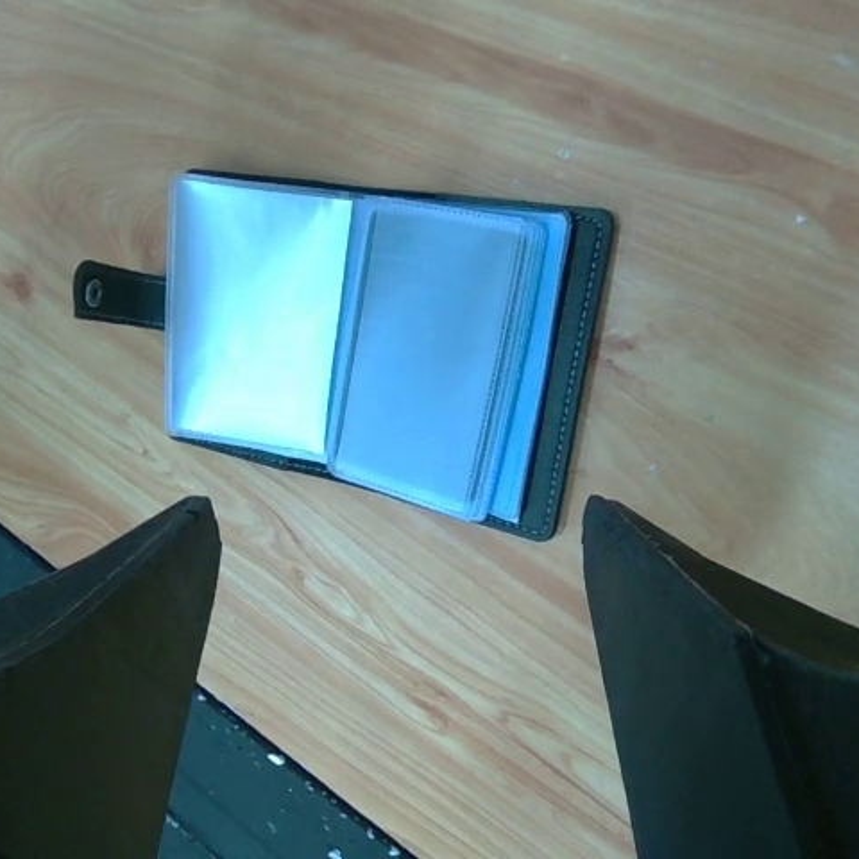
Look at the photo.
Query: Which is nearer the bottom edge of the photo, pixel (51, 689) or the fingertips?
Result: Pixel (51, 689) is nearer the bottom of the photo than the fingertips.
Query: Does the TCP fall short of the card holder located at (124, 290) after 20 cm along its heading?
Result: No.
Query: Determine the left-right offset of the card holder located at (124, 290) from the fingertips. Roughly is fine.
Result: Close to 10 cm left.
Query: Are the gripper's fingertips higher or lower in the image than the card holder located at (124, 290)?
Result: In the image, the gripper's fingertips appear lower than the card holder located at (124, 290).
